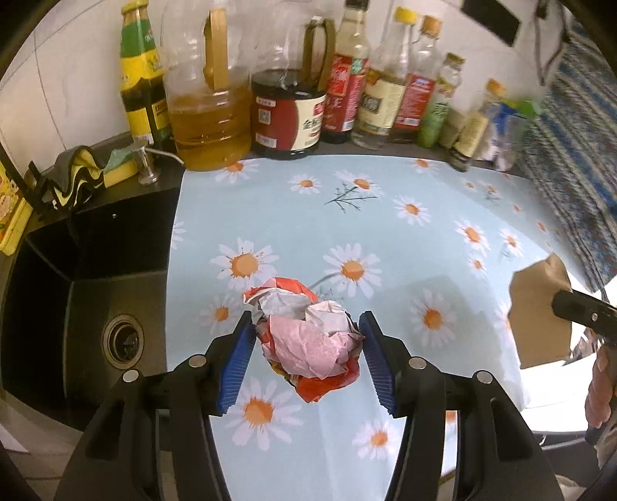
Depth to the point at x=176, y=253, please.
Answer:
The depth is 22.0 centimeters.
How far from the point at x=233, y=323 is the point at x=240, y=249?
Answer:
The distance is about 7.7 centimeters.
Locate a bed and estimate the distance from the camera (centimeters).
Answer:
I can't see the bed here.
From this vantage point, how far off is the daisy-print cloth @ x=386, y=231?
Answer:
I'd say 26.5 centimeters.
